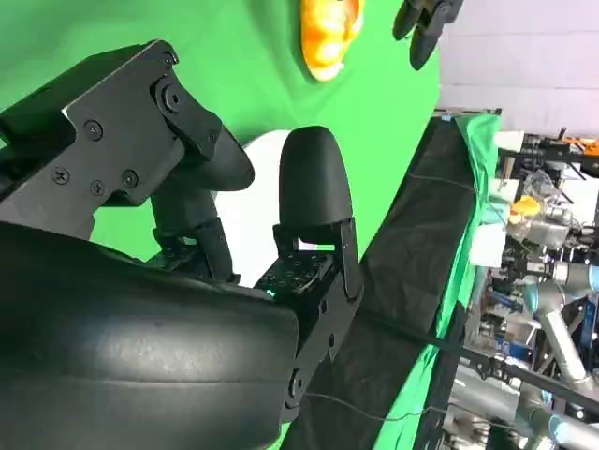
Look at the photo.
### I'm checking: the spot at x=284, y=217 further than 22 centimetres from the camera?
no

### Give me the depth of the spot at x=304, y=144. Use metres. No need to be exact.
approx. 0.12 metres

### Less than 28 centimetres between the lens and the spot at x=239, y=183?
yes

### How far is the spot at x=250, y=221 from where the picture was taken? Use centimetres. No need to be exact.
approx. 34 centimetres

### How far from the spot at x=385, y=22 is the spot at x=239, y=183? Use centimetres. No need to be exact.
approx. 45 centimetres

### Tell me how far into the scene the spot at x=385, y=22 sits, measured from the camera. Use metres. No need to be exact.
approx. 0.47 metres

